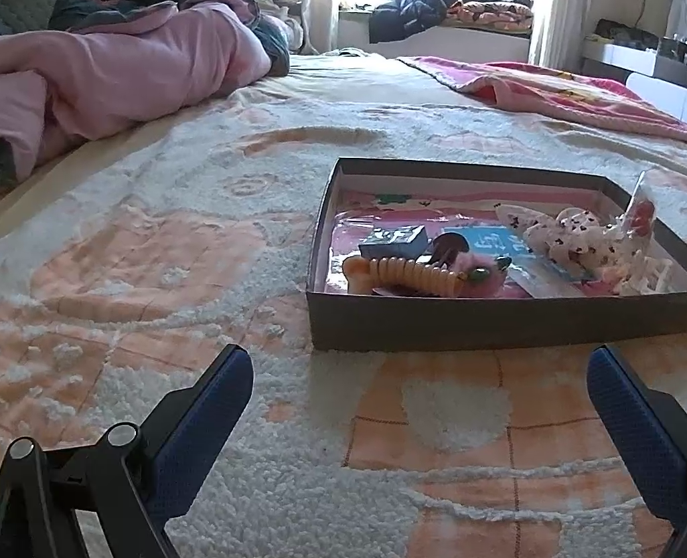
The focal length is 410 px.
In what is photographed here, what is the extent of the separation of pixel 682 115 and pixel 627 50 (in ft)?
2.37

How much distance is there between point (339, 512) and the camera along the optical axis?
150 millimetres

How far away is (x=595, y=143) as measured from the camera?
60.3cm

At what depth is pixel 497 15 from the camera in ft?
7.60

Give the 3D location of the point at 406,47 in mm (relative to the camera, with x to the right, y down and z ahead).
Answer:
(381, -1572, 2478)

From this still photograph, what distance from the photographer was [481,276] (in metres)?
0.24

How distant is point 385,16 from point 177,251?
2.72 meters

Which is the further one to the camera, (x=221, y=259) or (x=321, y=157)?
(x=321, y=157)

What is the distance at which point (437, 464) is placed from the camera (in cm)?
16.9

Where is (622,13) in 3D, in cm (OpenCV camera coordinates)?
(201.9, -199.0, 207.8)

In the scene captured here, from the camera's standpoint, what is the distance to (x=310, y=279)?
232mm

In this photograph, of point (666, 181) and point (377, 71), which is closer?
point (666, 181)

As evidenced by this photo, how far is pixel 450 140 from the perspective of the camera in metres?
0.58

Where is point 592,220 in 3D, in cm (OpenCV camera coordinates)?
(20.4, -4.6, 29.4)

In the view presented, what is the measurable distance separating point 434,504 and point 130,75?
76.4 centimetres

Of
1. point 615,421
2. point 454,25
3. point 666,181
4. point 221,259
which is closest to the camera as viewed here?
point 615,421

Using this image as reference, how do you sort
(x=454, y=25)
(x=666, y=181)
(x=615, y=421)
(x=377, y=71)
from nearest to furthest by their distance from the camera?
(x=615, y=421), (x=666, y=181), (x=377, y=71), (x=454, y=25)

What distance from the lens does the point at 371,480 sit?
16.4cm

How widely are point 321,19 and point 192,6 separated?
166.3cm

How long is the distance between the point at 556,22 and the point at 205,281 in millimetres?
2972

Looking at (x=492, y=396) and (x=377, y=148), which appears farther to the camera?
(x=377, y=148)

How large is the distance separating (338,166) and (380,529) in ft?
1.07

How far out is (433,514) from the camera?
147mm
